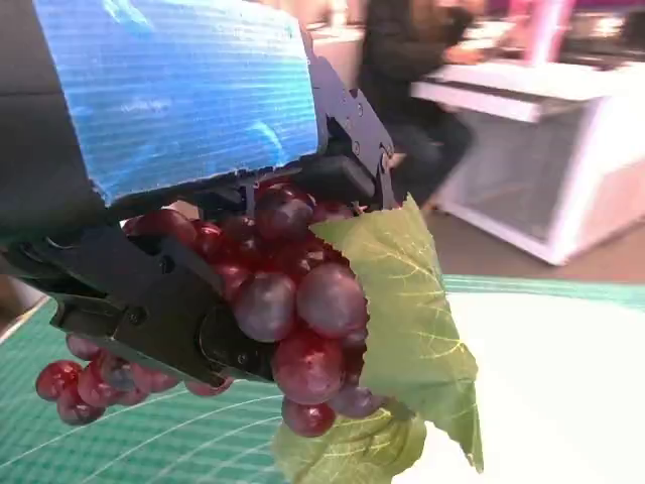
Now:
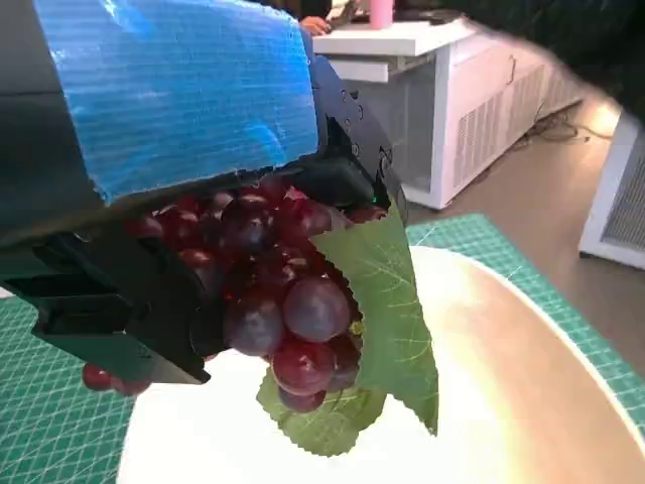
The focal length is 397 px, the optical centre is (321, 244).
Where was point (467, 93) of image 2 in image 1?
[613, 146]
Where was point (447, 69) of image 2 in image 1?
[593, 118]
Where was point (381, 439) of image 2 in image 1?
out of view
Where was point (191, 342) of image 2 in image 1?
on the gripper
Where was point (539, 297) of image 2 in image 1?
out of view
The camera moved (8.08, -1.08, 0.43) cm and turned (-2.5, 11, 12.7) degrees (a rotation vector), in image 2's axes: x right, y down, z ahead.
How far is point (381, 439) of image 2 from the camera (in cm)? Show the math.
Same point in image 1: out of view, so can't triangulate
Depth ≈ 23.3 cm
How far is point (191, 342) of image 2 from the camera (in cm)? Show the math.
Same point in image 1: it moves with the camera, so can't triangulate
Depth ≈ 9.6 cm
